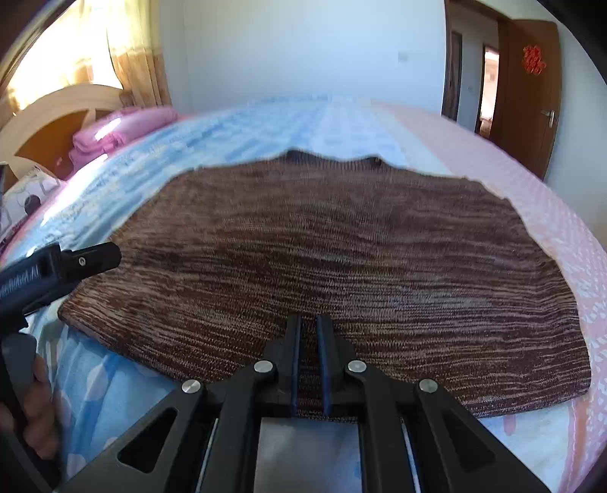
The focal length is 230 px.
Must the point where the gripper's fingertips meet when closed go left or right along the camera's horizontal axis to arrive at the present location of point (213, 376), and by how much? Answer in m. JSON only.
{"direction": "left", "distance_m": 0.047}

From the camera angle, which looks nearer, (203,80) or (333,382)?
(333,382)

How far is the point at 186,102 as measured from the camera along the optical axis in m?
1.688

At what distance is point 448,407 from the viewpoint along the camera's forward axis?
53 mm

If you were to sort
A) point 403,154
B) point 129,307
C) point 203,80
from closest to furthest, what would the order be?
point 129,307 < point 403,154 < point 203,80

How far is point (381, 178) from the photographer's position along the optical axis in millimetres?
229

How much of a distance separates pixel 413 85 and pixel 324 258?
7.627ft

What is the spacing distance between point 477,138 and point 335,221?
0.751m

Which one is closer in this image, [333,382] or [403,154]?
[333,382]

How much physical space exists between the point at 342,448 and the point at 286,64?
2364mm

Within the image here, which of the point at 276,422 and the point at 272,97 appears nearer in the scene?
the point at 276,422

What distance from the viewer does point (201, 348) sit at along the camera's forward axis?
0.108 m

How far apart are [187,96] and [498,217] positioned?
2607 millimetres

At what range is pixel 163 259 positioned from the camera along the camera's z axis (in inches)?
6.04

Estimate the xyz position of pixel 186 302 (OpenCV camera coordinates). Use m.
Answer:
(-0.075, 0.026, 0.130)

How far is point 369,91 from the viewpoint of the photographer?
1.642 m

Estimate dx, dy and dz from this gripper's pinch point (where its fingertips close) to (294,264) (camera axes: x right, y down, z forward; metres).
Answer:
(-0.008, -0.035, 0.013)

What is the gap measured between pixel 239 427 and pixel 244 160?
34.0 cm

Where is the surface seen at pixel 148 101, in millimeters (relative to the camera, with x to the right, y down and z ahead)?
(-1149, -1164, 1089)

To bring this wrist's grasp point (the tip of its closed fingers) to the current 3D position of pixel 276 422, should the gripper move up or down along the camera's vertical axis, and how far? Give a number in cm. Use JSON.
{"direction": "down", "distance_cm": 3.5}

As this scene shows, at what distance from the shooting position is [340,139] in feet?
1.215

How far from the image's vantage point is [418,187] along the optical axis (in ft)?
0.701

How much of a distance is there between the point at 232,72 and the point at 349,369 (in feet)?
8.120

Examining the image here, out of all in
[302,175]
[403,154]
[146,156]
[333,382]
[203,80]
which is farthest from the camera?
[203,80]

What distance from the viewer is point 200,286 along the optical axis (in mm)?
139

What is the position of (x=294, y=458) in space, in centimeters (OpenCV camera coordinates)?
(-0.5, 8.3, 7.2)

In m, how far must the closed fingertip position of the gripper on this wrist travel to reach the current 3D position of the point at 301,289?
0.021
